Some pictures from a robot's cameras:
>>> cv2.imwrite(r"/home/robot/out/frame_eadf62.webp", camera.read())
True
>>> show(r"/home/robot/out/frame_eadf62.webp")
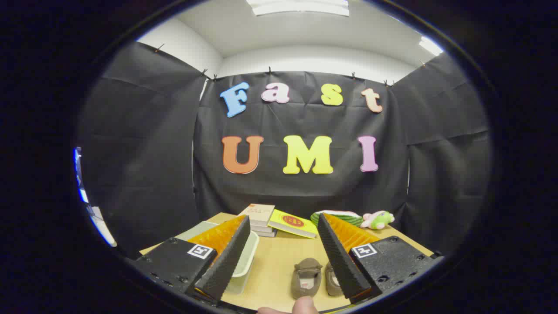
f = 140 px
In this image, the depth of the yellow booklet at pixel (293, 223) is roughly 700 mm.
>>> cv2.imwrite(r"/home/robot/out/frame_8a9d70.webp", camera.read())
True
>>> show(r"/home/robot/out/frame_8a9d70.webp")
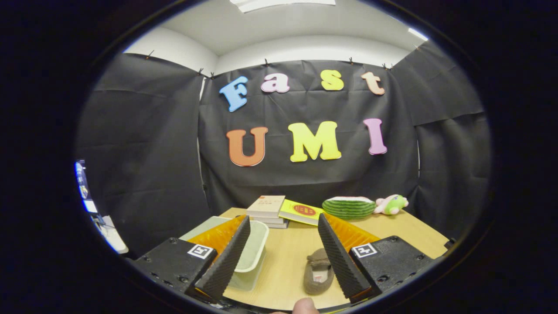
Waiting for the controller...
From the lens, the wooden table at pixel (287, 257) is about 423 mm away.
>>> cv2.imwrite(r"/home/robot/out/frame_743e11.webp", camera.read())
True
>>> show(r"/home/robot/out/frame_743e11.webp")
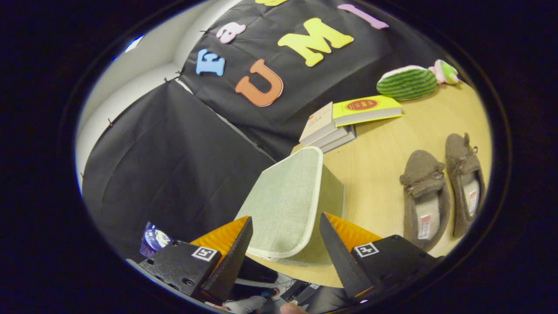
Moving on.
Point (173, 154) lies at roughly 844 mm from the camera.
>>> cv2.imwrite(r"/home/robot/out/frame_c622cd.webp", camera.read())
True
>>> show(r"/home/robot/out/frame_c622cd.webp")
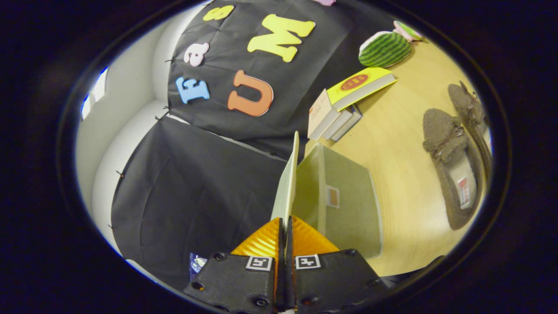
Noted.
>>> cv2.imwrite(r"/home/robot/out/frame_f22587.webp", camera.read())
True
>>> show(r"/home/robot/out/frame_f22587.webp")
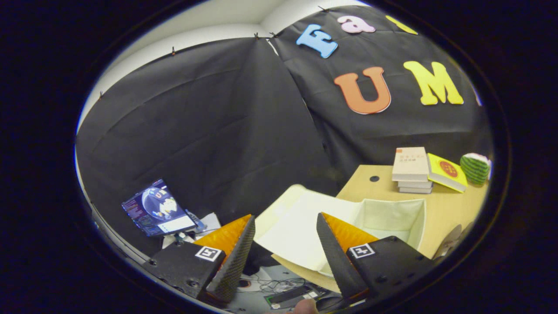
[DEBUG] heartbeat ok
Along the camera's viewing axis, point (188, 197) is 783 mm out.
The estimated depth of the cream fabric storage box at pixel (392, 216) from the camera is 304 mm.
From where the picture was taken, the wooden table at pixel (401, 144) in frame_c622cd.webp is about 251 mm away.
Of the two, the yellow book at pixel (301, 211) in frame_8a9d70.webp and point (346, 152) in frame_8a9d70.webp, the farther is point (346, 152) in frame_8a9d70.webp.
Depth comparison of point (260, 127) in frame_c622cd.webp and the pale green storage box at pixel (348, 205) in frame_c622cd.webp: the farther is point (260, 127) in frame_c622cd.webp.
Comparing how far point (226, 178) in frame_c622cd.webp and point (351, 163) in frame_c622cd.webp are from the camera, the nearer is point (351, 163) in frame_c622cd.webp.
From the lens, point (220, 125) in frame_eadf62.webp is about 1110 mm away.
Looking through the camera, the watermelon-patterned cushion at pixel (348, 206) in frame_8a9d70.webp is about 665 mm away.
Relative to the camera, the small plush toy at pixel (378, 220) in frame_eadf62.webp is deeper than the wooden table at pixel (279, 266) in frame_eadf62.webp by 222 mm.
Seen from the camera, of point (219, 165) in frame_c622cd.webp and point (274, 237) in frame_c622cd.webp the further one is point (219, 165) in frame_c622cd.webp.
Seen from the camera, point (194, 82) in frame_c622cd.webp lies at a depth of 761 mm.
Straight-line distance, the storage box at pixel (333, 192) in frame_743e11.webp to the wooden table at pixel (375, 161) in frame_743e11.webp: 177 mm.
